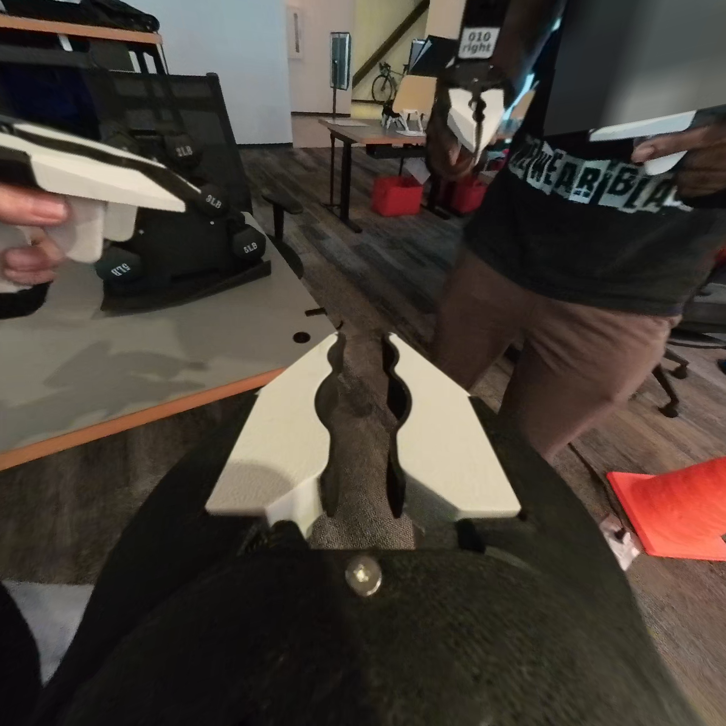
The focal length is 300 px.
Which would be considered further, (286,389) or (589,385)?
(589,385)

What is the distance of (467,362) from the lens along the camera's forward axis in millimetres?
707

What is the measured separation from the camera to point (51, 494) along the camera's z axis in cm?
100.5

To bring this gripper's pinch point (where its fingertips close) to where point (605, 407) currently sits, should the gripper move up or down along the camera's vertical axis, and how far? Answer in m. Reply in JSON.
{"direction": "down", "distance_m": 0.094}

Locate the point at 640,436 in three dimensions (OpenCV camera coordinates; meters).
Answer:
(1.285, 0.342, 1.409)

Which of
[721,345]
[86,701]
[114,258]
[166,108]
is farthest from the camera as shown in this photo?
[721,345]

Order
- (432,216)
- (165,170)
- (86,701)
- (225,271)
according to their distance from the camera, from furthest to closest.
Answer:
1. (432,216)
2. (225,271)
3. (165,170)
4. (86,701)

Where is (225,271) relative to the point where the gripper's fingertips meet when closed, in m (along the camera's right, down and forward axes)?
(-0.333, -0.206, 0.583)

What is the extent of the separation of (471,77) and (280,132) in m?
5.21

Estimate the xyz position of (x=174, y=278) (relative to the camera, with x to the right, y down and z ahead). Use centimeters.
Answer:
(-42.5, -19.1, 68.8)

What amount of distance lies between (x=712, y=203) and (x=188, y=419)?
1478mm

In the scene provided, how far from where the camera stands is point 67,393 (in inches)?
18.86

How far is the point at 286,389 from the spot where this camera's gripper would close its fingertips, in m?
0.07

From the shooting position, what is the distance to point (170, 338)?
1.917ft

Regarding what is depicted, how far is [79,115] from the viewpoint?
1706 millimetres

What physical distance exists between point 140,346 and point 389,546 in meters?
0.91

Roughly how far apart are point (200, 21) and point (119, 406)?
16.479 feet

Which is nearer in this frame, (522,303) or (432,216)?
(522,303)

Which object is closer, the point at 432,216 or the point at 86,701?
the point at 86,701

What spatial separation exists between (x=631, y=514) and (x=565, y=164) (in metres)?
1.30

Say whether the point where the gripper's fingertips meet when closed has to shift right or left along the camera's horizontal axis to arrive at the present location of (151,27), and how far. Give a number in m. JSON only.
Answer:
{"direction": "left", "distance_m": 1.032}

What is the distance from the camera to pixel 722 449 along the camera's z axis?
1404 millimetres

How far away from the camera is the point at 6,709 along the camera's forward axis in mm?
301

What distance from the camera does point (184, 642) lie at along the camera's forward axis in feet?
0.14

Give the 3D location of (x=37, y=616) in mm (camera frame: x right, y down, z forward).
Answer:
(-436, 340, 408)

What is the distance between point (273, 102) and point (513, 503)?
5556 millimetres

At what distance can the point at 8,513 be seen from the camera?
3.140 ft
